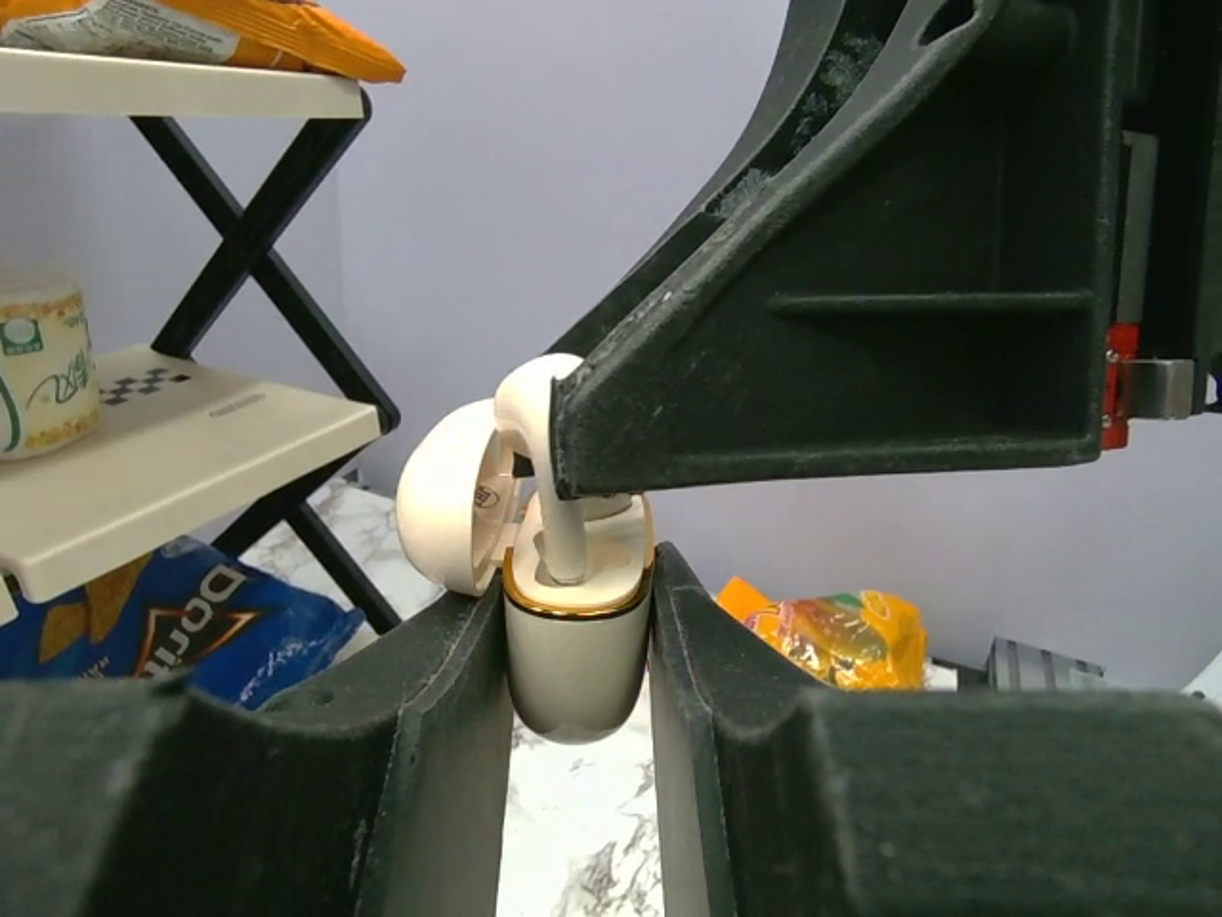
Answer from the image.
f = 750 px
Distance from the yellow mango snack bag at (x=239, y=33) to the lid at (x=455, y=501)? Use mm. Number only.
371
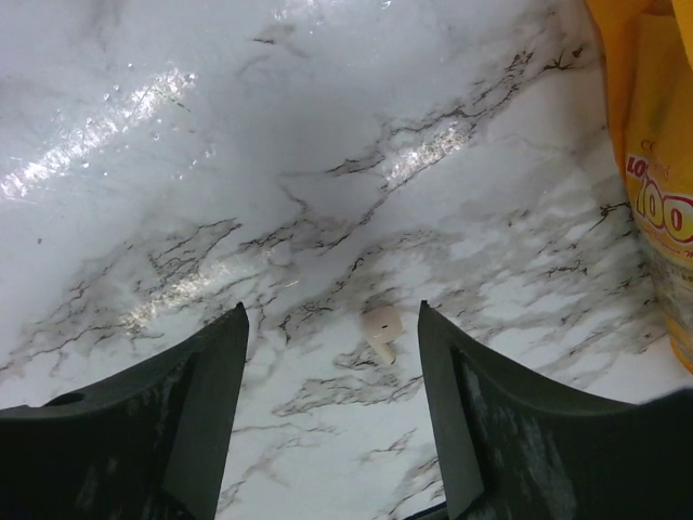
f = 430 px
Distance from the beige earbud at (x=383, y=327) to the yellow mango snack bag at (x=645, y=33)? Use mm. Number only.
140
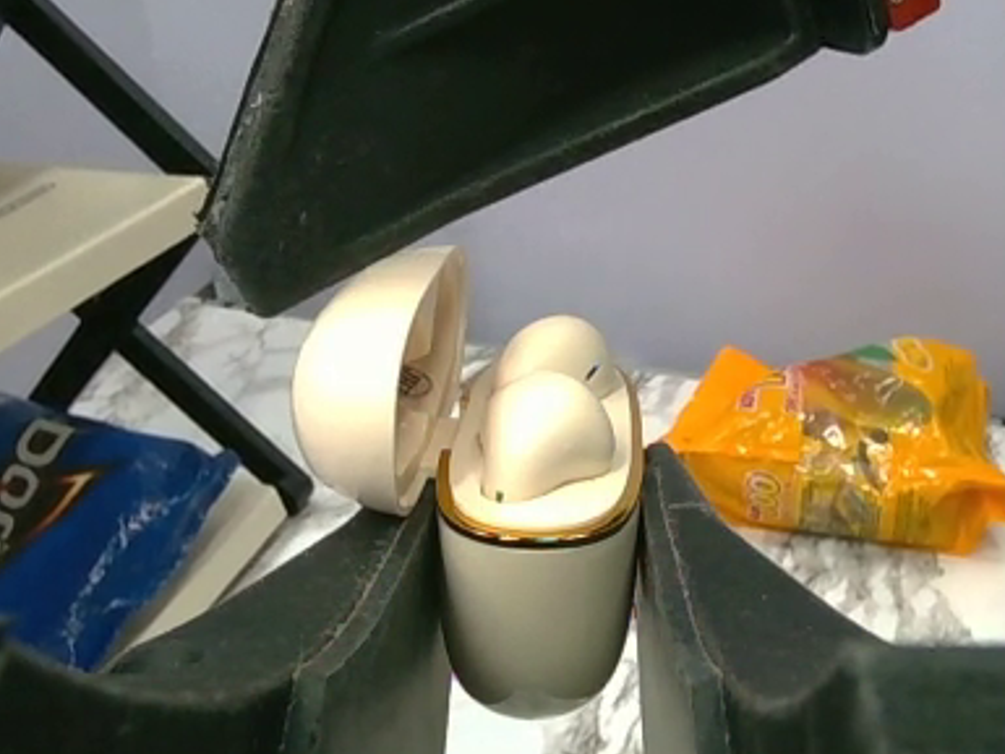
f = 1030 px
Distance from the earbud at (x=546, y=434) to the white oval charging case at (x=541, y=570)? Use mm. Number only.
16
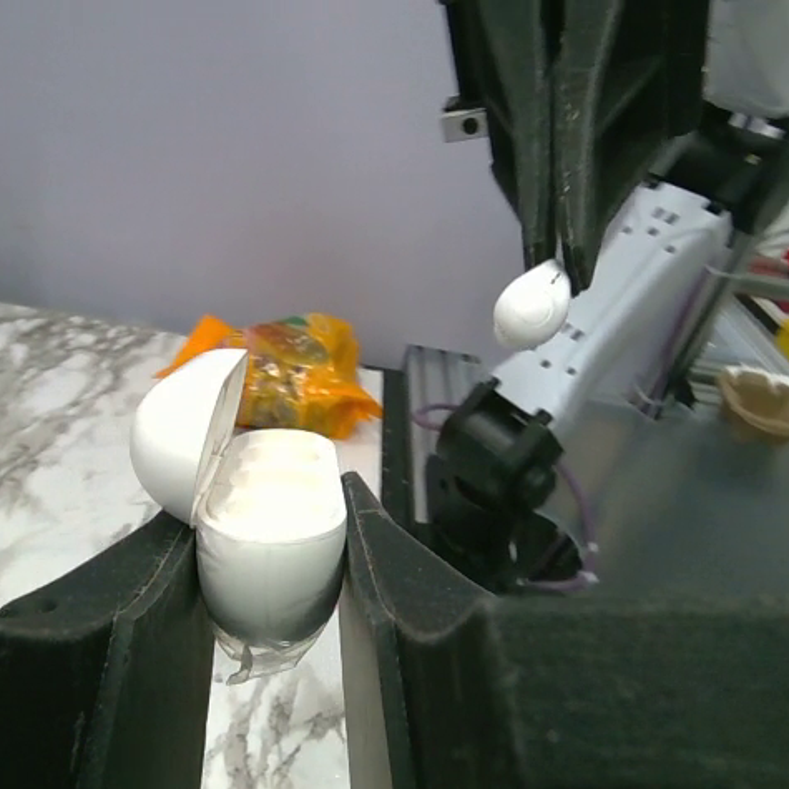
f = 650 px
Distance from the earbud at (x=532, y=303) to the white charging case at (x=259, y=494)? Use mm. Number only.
83
